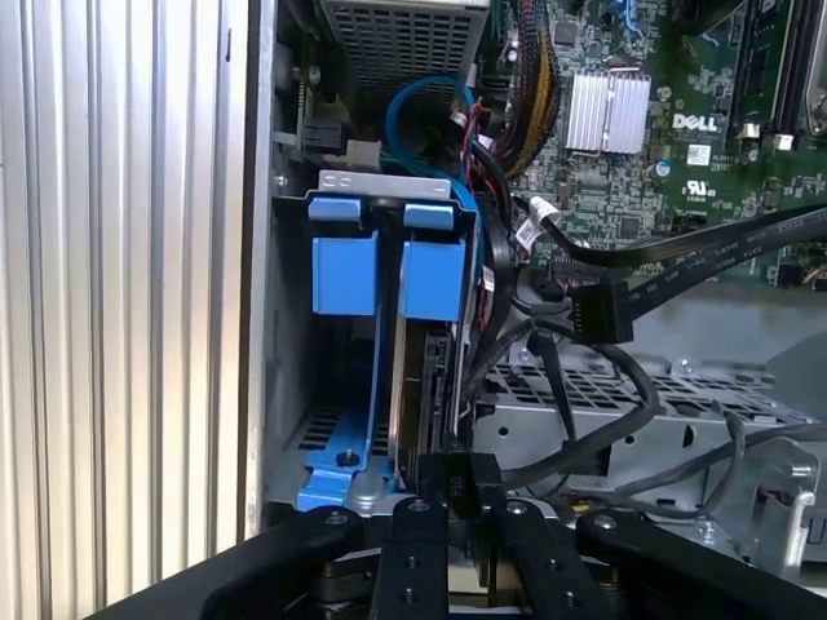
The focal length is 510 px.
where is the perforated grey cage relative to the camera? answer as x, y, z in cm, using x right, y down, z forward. [-0.6, -9.8, 18.1]
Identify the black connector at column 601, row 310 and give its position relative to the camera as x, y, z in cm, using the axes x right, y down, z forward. [4.3, -0.1, 11.7]
